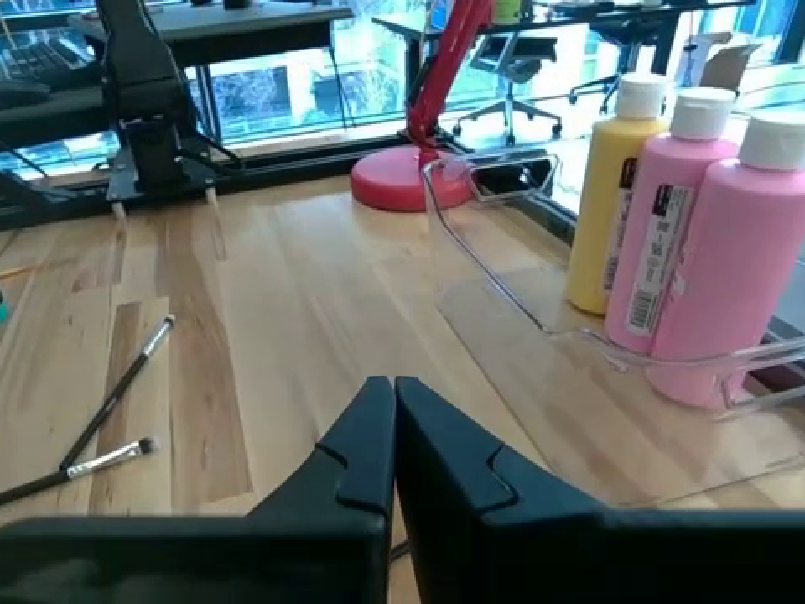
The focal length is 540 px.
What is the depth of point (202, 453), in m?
0.320
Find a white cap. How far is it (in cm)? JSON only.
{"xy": [782, 128], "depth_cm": 24.4}
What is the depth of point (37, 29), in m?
2.993
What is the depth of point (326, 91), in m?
3.424
